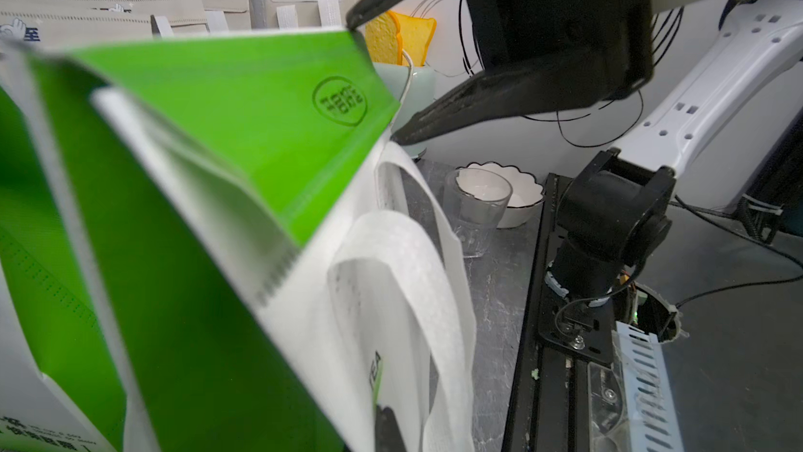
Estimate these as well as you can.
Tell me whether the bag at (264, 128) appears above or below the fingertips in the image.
above
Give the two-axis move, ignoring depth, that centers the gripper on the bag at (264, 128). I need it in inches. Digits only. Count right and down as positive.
[-0.8, -3.0]
